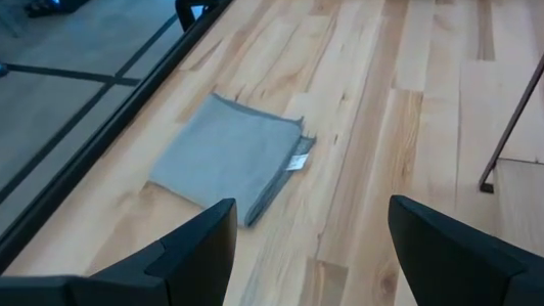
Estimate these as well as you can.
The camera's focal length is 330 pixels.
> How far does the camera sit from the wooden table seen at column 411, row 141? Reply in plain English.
Its depth is about 39.5 cm.
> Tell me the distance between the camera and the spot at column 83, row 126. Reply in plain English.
200.6 cm.
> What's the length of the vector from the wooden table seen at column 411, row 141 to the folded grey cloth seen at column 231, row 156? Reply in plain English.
Somewhere around 21.9 cm.
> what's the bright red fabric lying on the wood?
it's grey-blue, not red, and looks like a folded cloth
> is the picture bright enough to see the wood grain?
yes, bright enough
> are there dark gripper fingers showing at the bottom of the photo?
yes, two dark fingers stick into view at the bottom.
